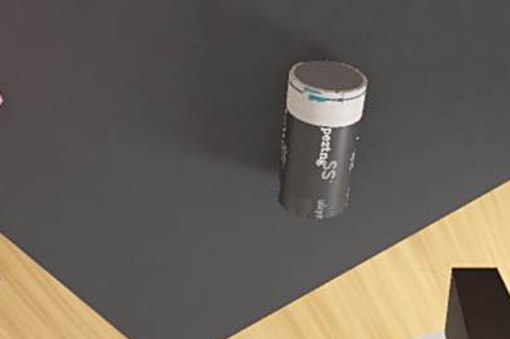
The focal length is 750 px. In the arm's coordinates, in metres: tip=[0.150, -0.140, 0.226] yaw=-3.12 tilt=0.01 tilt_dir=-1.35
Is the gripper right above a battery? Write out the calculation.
Battery: at (320, 138)
Where the gripper would land: (253, 9)
Offset right in the picture ≈ 0.022 m
Offset up in the picture ≈ -0.035 m
Picture right, in the arm's axes = (cos(yaw), sin(yaw)) = (cos(-3.12), sin(-3.12)) = (-1.000, -0.022)
Picture up, in the arm's axes = (-sin(yaw), cos(yaw)) = (0.022, -1.000)
Move = offset right × picture right + offset up × picture up = 0.022 × (-1.000, -0.022) + (-0.035) × (0.022, -1.000) = (-0.023, 0.035) m
New position = tip + move = (0.150, -0.140) + (-0.023, 0.035) = (0.127, -0.105) m
Distance to move = √((-0.023)² + 0.035²) = 0.042 m
Lined up (within 0.02 m)? 0.042 ≥ 0.02, so no
